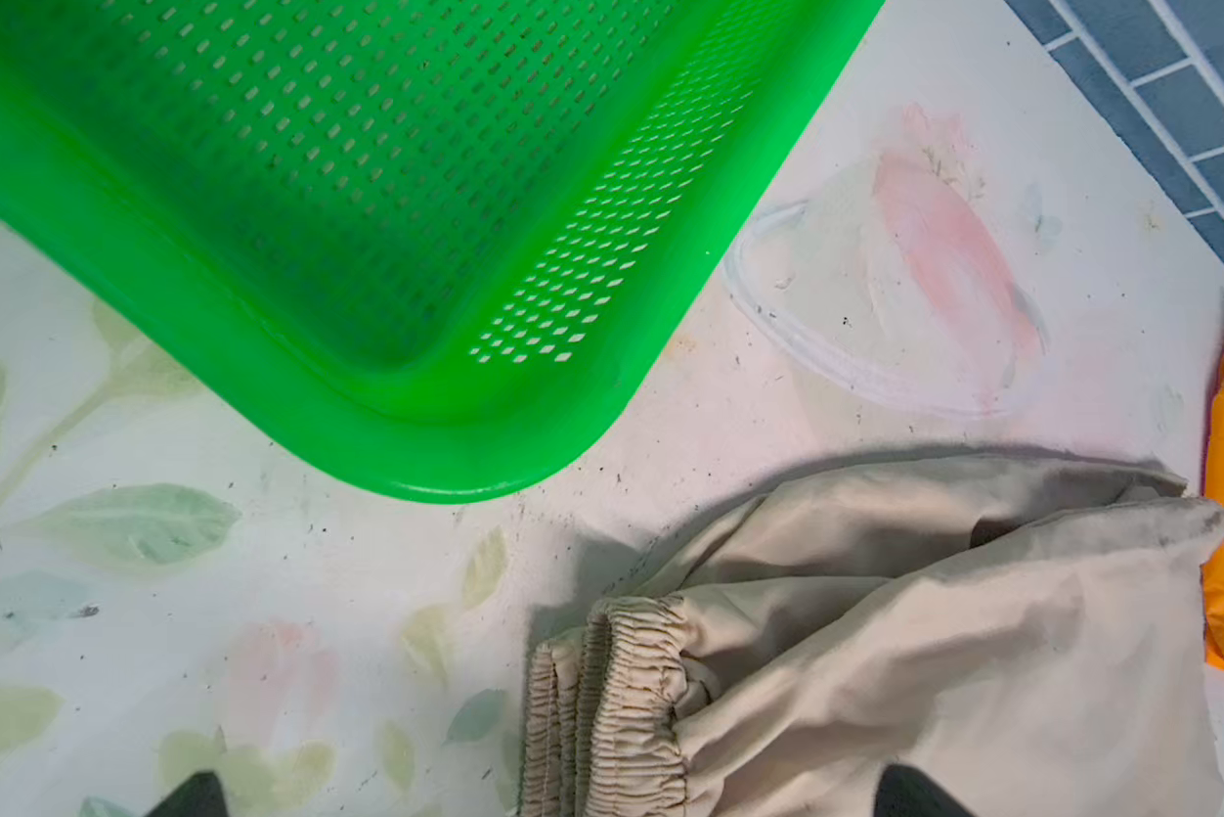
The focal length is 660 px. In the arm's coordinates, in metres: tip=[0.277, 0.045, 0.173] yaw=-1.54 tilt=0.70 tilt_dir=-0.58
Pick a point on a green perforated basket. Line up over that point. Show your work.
Green perforated basket: pixel (380, 64)
Spot straight below the gripper: (342, 604)
Offset right in the image ≈ 0.007 m
Offset up in the image ≈ 0.195 m
Image right, in the arm's axes = (cos(yaw), sin(yaw)) = (cos(-1.54), sin(-1.54)) = (0.031, -1.000)
Image up, in the arm's axes = (-sin(yaw), cos(yaw)) = (1.000, 0.031)
Move = offset right × image right + offset up × image up = 0.007 × (0.031, -1.000) + 0.195 × (1.000, 0.031) = (0.195, -0.001) m
Goal = tip + move = (0.277, 0.045) + (0.195, -0.001) = (0.472, 0.044) m
Length of the move = √(0.195² + (-0.001)²) = 0.195 m
Already lined up (within 0.02 m)? 0.195 ≥ 0.02, so no
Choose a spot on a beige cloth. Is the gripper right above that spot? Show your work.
Beige cloth: pixel (947, 614)
Spot straight below the gripper: (342, 604)
Offset right in the image ≈ 0.285 m
Offset up in the image ≈ -0.020 m
Image right, in the arm's axes = (cos(yaw), sin(yaw)) = (cos(-1.54), sin(-1.54)) = (0.031, -1.000)
Image up, in the arm's axes = (-sin(yaw), cos(yaw)) = (1.000, 0.031)
Move = offset right × image right + offset up × image up = 0.285 × (0.031, -1.000) + (-0.020) × (1.000, 0.031) = (-0.011, -0.286) m
Goal = tip + move = (0.277, 0.045) + (-0.011, -0.286) = (0.266, -0.241) m
Length of the move = √((-0.011)² + (-0.286)²) = 0.286 m
Lined up (within 0.02 m)? 0.286 ≥ 0.02, so no
